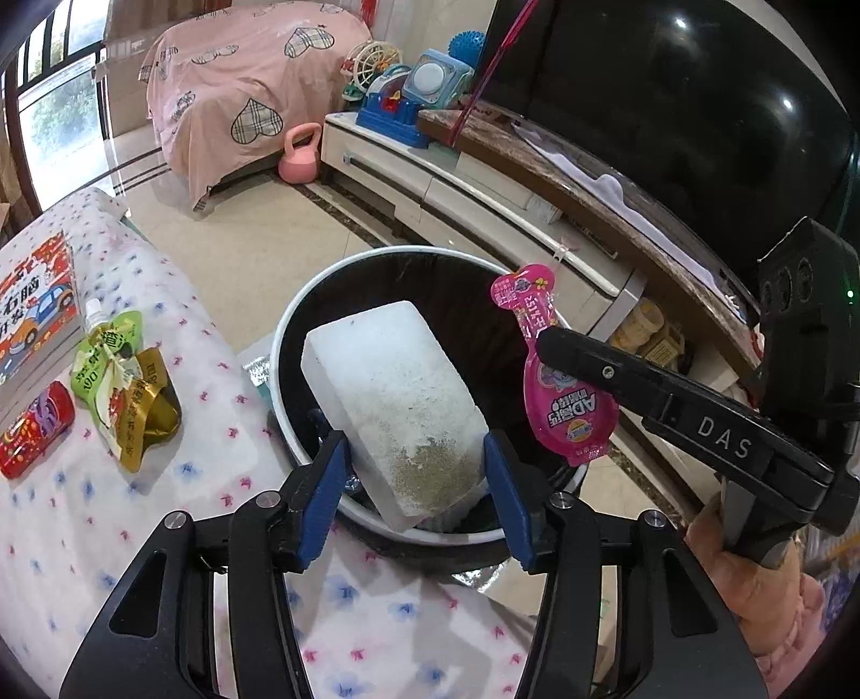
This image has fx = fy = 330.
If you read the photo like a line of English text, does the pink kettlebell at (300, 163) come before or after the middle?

before

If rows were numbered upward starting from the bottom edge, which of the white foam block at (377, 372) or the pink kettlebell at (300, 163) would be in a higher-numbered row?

the pink kettlebell

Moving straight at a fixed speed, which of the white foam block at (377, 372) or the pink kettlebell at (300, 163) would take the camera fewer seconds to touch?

the white foam block

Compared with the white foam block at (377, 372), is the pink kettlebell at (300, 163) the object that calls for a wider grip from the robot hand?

yes

